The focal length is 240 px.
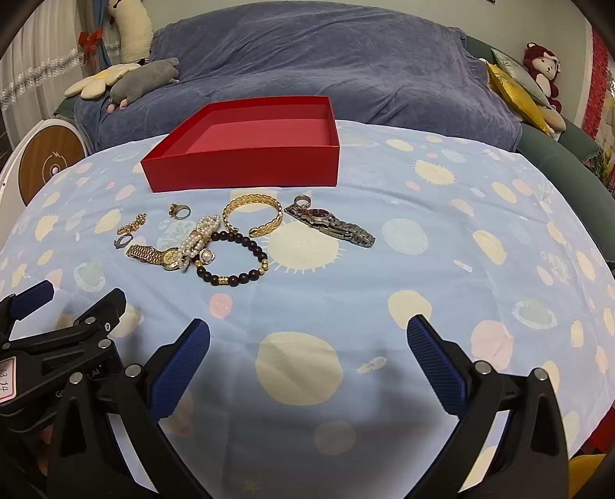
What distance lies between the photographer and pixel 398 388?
0.12 meters

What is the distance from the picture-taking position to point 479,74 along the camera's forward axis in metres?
0.87

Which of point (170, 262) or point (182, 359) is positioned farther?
point (170, 262)

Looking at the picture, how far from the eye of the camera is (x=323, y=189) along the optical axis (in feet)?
0.85

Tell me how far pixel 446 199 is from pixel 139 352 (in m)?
0.34

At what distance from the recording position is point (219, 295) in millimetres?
171

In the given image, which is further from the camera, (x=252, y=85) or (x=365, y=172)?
(x=252, y=85)

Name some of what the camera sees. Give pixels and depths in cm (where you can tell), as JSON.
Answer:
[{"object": "blue-grey throw", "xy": [306, 52], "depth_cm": 91.4}, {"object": "silver watch", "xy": [329, 224], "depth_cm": 21.8}, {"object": "gold bangle", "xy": [253, 217]}, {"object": "dark bead bracelet", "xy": [235, 281]}]

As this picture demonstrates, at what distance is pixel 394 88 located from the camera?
2.488 feet

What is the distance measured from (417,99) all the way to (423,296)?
35.56 inches

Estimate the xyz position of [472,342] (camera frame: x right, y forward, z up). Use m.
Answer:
(0.123, 0.139, -0.070)

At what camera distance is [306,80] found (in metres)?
0.76

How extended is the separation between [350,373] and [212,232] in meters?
0.16

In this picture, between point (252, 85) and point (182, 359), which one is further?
point (252, 85)

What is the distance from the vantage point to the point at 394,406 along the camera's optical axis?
116 millimetres

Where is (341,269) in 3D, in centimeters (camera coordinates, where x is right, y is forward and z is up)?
(2.7, 18.8, -1.6)

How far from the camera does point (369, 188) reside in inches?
10.35

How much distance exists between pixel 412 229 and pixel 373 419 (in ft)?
0.57
